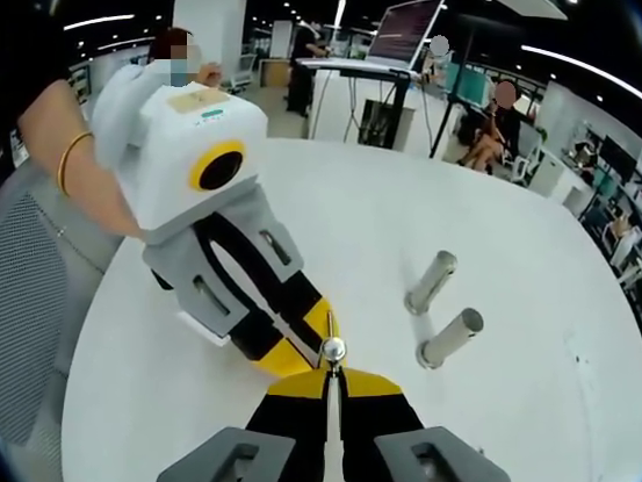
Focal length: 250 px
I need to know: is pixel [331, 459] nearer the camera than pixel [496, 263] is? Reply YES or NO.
YES.
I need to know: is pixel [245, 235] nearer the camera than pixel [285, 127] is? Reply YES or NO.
YES.
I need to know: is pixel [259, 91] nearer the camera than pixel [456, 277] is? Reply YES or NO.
NO.
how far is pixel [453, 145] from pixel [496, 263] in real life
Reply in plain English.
It's about 3061 millimeters.
